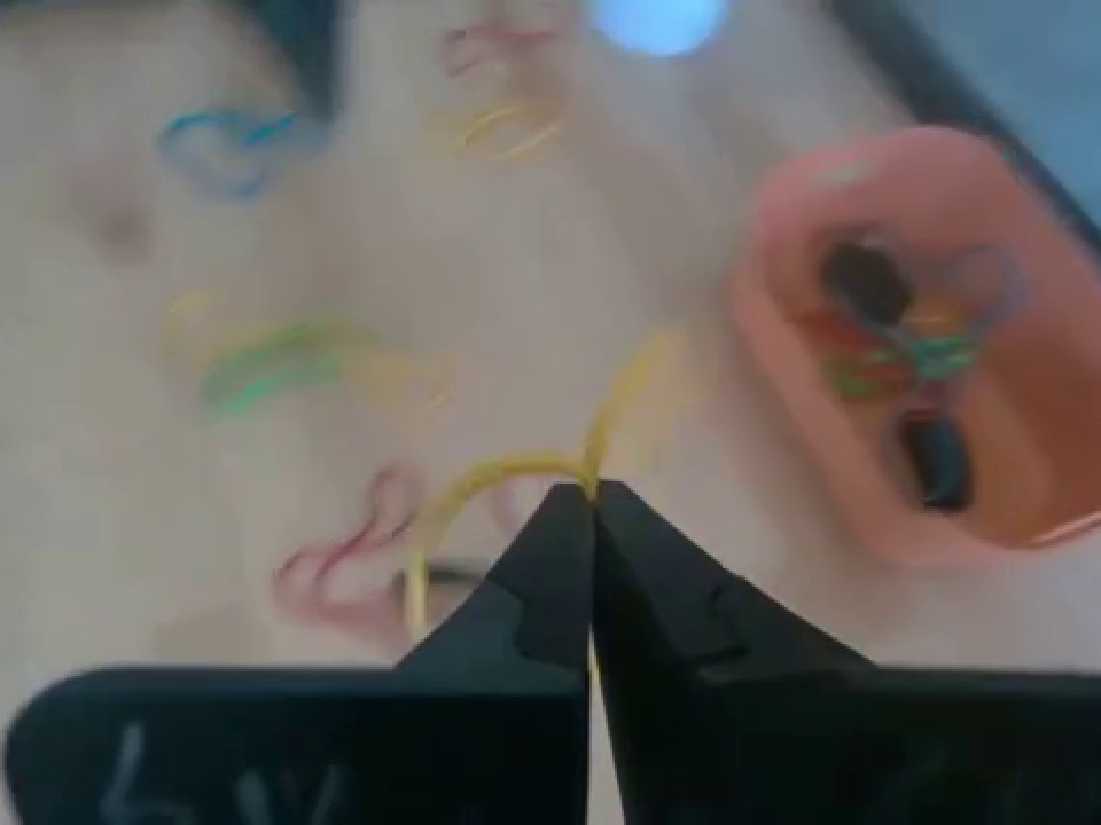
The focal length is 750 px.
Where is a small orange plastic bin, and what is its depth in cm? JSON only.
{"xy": [1081, 409], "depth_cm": 35.6}
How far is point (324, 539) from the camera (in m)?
0.33
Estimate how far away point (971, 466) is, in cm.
37.6
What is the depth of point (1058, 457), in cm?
36.8
